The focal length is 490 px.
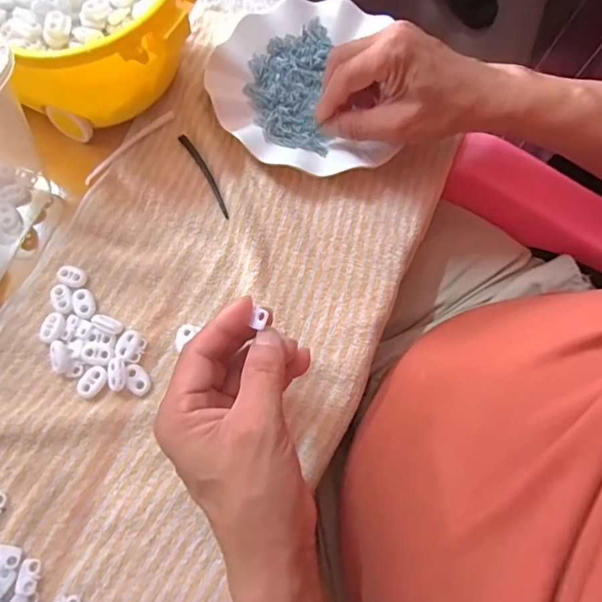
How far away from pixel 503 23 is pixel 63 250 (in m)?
1.22

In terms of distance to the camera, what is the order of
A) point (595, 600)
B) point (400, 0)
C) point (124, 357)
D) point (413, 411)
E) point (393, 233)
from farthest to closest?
point (400, 0) > point (393, 233) > point (124, 357) > point (413, 411) > point (595, 600)

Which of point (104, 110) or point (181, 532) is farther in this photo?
point (104, 110)

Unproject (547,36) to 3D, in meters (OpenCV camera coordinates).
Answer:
(0.584, -0.635, 1.166)

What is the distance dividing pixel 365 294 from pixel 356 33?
24.8cm

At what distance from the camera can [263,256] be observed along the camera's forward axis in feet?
1.21

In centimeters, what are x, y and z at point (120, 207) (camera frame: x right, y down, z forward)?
(-14.3, -7.4, 36.7)

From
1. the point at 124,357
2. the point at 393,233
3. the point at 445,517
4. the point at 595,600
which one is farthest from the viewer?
the point at 393,233

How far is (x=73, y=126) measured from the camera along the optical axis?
37.2 centimetres

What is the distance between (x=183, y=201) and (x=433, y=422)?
24.1 cm

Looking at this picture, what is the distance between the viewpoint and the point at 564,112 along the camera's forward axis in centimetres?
34.5

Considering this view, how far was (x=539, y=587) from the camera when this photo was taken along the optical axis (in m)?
0.22

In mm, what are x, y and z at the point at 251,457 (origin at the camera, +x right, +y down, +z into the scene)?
(-24, 73, 239)

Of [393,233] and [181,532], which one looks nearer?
[181,532]

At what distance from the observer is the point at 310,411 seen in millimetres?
343

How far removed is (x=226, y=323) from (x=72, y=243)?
0.555 ft

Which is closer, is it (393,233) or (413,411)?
(413,411)

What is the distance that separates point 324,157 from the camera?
394mm

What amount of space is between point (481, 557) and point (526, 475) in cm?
4.2

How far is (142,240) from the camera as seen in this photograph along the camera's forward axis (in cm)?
36.8

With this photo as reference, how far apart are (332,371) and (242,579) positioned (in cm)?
14.4

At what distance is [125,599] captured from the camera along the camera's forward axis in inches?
11.85

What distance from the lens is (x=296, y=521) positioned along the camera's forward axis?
0.814 feet
